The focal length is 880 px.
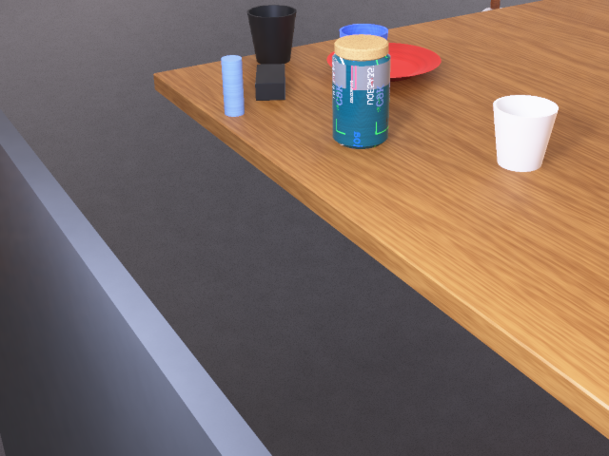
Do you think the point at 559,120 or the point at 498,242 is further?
the point at 559,120

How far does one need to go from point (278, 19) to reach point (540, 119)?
534 millimetres

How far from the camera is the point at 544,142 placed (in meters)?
1.062

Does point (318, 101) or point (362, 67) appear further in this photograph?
point (318, 101)

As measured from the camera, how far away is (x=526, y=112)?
1.101m

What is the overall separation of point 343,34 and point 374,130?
0.547 feet

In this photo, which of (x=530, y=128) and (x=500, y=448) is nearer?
(x=530, y=128)

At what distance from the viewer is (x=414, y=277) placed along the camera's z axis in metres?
0.894

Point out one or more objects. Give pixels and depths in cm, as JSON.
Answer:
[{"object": "cylinder", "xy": [232, 85], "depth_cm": 123.3}, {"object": "jar", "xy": [361, 91], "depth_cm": 110.2}, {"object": "cup", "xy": [522, 132], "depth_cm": 104.4}, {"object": "box", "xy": [270, 82], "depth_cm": 130.1}]

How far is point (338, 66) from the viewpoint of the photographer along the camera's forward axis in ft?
3.615

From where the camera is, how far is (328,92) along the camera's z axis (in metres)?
1.336

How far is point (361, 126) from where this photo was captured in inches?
44.28

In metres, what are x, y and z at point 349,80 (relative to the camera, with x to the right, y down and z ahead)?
(0.056, -0.185, 1.099)

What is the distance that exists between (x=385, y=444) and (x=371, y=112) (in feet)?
2.592

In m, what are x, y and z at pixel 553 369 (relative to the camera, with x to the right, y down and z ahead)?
(0.209, 0.119, 0.739)

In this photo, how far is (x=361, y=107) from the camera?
1112 mm

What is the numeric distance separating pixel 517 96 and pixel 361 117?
0.196 meters

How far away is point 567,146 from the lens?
1142 millimetres
